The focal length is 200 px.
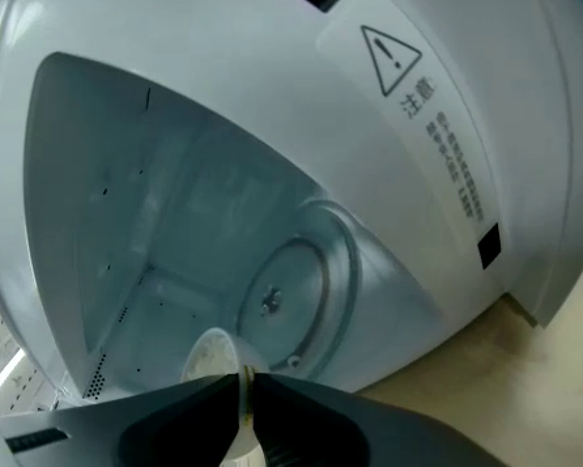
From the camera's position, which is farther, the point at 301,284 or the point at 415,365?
the point at 301,284

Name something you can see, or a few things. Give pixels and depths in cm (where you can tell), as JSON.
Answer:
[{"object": "turntable", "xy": [285, 293], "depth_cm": 23.0}, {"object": "bowl", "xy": [213, 355]}]

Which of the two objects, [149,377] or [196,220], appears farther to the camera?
[196,220]

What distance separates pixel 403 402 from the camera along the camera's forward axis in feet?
0.377

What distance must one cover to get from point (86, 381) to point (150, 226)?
23.8 centimetres

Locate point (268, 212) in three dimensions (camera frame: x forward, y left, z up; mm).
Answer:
(327, 37, 35)

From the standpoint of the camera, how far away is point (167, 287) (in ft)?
1.038

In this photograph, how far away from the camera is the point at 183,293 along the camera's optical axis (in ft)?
1.087

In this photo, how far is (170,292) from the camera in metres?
0.314

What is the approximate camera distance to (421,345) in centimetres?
10.6

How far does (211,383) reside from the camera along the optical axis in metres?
0.072

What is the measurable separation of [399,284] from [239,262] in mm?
282

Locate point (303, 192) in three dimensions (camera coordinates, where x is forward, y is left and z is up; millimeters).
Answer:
(303, -19, 60)

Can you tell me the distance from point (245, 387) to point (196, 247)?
292mm

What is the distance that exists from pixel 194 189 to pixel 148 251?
142mm

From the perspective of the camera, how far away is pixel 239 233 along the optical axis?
338mm

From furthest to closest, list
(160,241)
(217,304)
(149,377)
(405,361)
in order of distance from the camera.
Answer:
(217,304), (160,241), (149,377), (405,361)

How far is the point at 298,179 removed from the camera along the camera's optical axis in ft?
0.988
